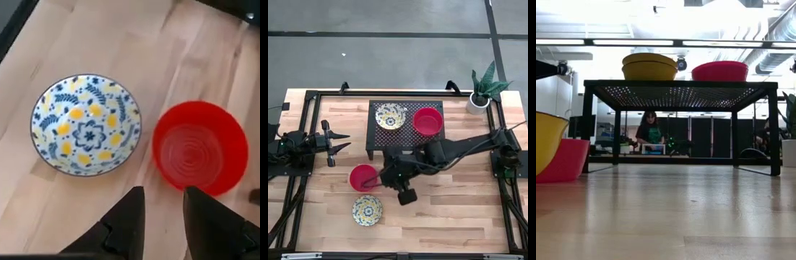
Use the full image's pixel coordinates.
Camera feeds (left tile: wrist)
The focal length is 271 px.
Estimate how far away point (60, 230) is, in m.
0.32
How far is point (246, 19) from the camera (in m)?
0.43
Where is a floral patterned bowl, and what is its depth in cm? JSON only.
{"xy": [85, 124], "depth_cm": 34.6}
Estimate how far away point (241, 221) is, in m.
0.07
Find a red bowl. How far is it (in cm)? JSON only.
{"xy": [199, 147], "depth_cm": 36.4}
